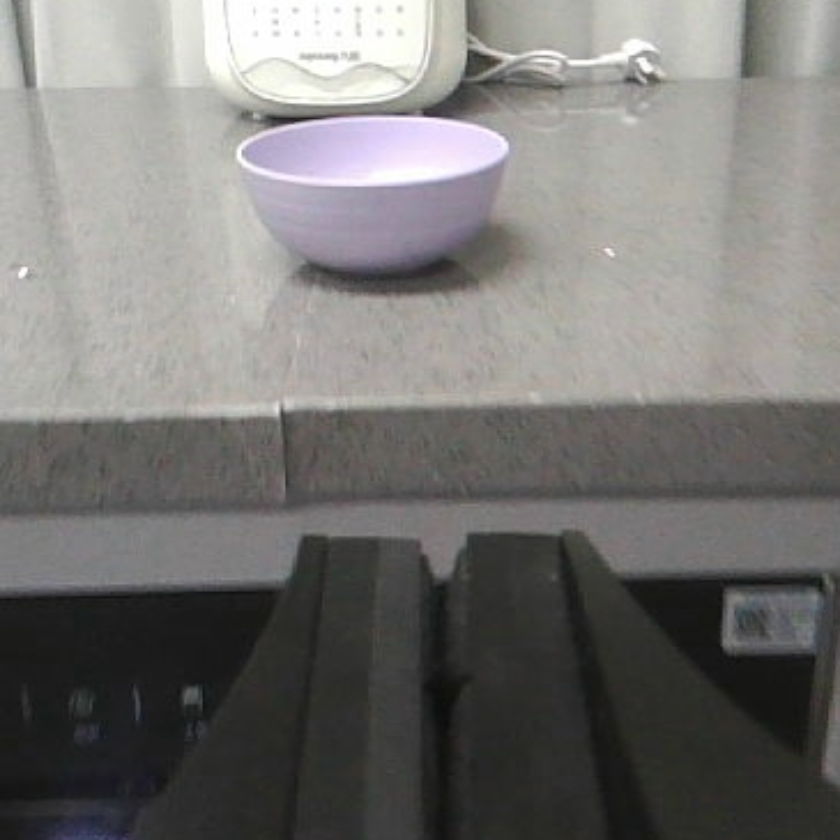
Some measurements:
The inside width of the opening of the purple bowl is 128 mm.
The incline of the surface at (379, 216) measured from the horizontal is 72°.
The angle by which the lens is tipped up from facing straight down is 62°.
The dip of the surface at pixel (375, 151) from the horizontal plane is 59°.
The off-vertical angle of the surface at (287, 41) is 4°.
